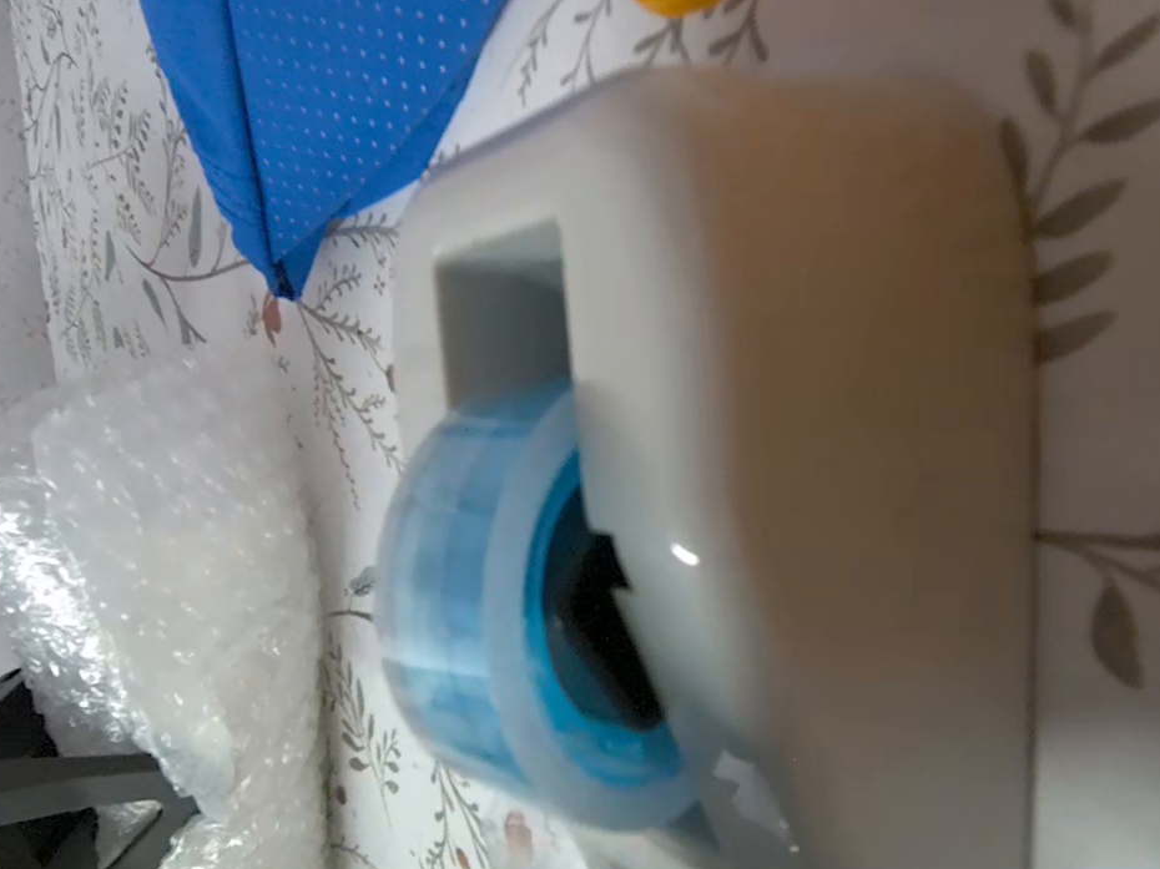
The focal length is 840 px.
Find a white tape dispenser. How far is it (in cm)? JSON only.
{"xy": [707, 556], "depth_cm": 7.1}
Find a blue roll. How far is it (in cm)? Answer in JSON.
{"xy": [508, 712], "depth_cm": 7.8}
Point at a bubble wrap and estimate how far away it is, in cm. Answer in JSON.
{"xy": [134, 505], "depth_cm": 19.7}
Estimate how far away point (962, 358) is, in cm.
8.4
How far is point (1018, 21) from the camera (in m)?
0.088
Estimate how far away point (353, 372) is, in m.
0.227
